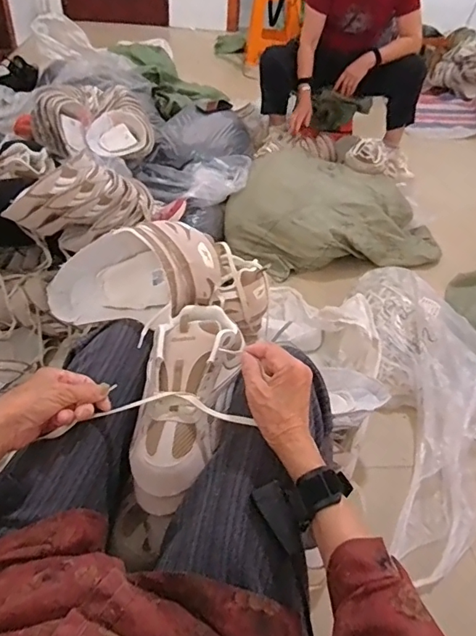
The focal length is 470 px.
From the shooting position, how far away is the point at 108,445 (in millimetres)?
547

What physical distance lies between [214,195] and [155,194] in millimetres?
201

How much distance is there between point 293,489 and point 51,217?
2.682 ft

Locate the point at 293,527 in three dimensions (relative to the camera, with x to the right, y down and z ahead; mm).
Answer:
(54, 201, 451)

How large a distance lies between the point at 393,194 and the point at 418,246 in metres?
0.205

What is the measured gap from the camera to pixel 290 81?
1874mm

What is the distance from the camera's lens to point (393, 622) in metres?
0.356

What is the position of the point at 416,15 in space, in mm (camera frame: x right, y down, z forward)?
(640, -1084, 1685)

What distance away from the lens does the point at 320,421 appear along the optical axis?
1.943ft

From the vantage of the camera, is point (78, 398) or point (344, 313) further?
point (344, 313)

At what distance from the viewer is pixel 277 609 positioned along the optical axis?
0.426 meters

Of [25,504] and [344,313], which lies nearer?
[25,504]

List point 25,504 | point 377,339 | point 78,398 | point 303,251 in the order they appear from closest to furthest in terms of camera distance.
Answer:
point 25,504 → point 78,398 → point 377,339 → point 303,251

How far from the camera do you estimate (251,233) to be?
1.528 metres

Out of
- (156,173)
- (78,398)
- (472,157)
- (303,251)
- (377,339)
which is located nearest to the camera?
(78,398)

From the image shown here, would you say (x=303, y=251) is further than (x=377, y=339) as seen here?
Yes

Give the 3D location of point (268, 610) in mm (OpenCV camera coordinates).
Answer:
(27, 262, 422)

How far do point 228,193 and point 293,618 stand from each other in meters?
1.358

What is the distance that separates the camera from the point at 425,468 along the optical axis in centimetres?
98.5

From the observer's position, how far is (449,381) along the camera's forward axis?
3.517 ft

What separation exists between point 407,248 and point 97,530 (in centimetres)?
133.7

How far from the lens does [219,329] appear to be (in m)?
0.580

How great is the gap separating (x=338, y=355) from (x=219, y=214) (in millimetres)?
700
